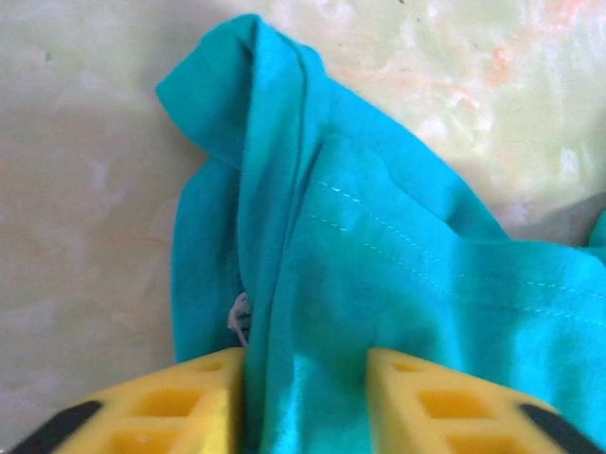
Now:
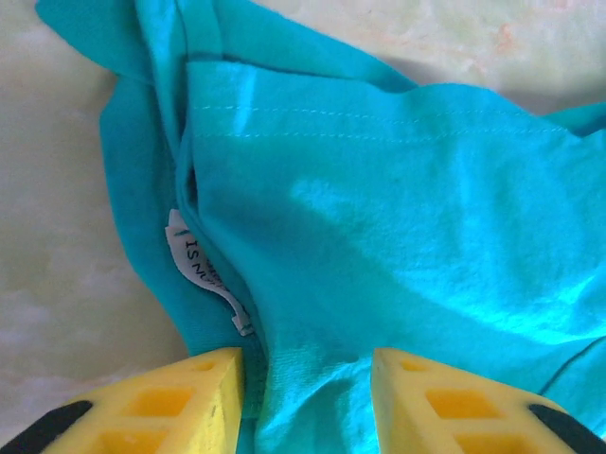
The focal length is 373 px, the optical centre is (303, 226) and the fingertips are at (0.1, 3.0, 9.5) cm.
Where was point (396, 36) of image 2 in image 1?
[371, 72]
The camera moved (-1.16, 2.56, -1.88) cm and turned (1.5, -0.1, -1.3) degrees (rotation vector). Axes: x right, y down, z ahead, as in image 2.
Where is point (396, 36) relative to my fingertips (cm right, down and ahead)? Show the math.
Match in image 1: (371, 72)
Lens distortion: small
Without the rotation = (371, 72) rotated by (-1.5, 0.1, 1.3) degrees = (374, 85)
Disparity in y = 85 − 36 = 49 px
Pixels from centre = 85 − 226 = -141 px
Depth = (focal length × move down − pixels from centre × move ahead) / disparity = (373 × 2.56 − (-141) × (-1.88)) / 49 = (954.88 − 265.08) / 49 = 689.8 / 49 = 14.1 cm
Right of the camera = (x − centre x) × depth / focal length = (396 − 303) × 14.1 / 373 = 3.5 cm
Down from the camera = (y − centre y) × depth / focal length = (36 − 226) × 14.1 / 373 = -7.2 cm
Offset = (right, down, depth) − fingertips = (3.5, -7.2, 14.1) − (0.1, 3.0, 9.5) = (3.4, -10.2, 4.6) cm
Between the fingers? no
